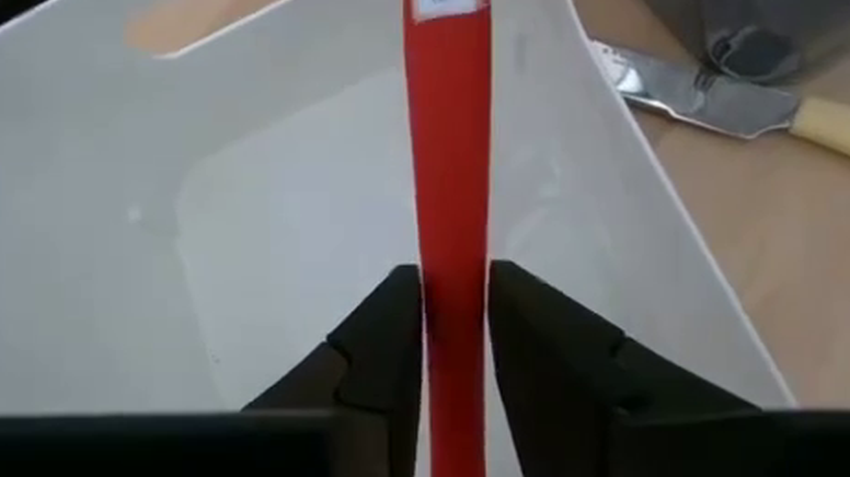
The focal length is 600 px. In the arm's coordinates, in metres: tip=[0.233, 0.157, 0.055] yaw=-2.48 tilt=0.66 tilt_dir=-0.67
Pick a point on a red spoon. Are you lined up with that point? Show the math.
Red spoon: pixel (442, 118)
Spot straight below the gripper: (448, 283)
Offset right in the picture: about 0.002 m
Offset up in the picture: about 0.022 m
Picture right, in the arm's axes = (cos(yaw), sin(yaw)) = (cos(-2.48), sin(-2.48)) = (-0.789, -0.614)
Picture up, in the arm's axes = (-sin(yaw), cos(yaw)) = (0.614, -0.789)
Move = offset right * picture right + offset up * picture up = 0.002 * (-0.789, -0.614) + 0.022 * (0.614, -0.789) = (0.012, -0.019) m
New position = tip + move = (0.233, 0.157) + (0.012, -0.019) = (0.245, 0.138) m
Distance to move = sqrt(0.012^2 + (-0.019)^2) = 0.022 m
Lined up (within 0.02 m)? 0.022 >= 0.02, so no
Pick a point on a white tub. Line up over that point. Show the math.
White tub: pixel (76, 192)
Spot straight below the gripper: (448, 283)
Offset right in the picture: about -0.115 m
Offset up in the picture: about 0.034 m
Picture right, in the arm's axes = (cos(yaw), sin(yaw)) = (cos(-2.48), sin(-2.48)) = (-0.789, -0.614)
Picture up, in the arm's axes = (-sin(yaw), cos(yaw)) = (0.614, -0.789)
Move = offset right * picture right + offset up * picture up = -0.115 * (-0.789, -0.614) + 0.034 * (0.614, -0.789) = (0.112, 0.044) m
New position = tip + move = (0.233, 0.157) + (0.112, 0.044) = (0.345, 0.201) m
Distance to move = sqrt(0.112^2 + 0.044^2) = 0.120 m
Lined up before the move (within 0.02 m)? 0.120 >= 0.02, so no
